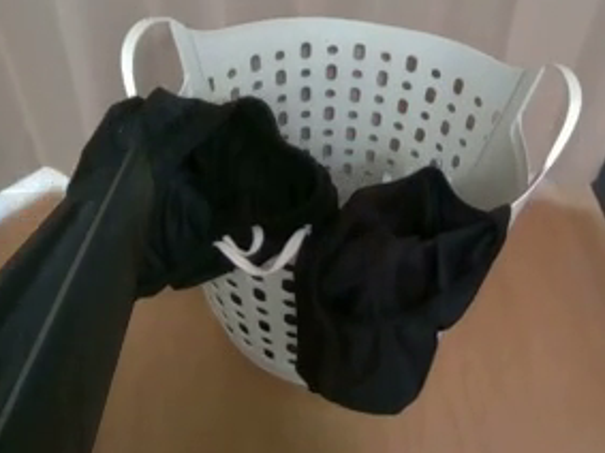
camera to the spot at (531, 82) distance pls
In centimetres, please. About 74 centimetres.
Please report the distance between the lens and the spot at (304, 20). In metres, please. About 0.87 metres.
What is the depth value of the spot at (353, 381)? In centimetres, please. About 65 centimetres.
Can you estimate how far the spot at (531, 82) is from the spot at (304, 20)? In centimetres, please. About 29 centimetres.
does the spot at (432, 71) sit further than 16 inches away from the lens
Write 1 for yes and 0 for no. 1
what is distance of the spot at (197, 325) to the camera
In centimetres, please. About 96 centimetres.
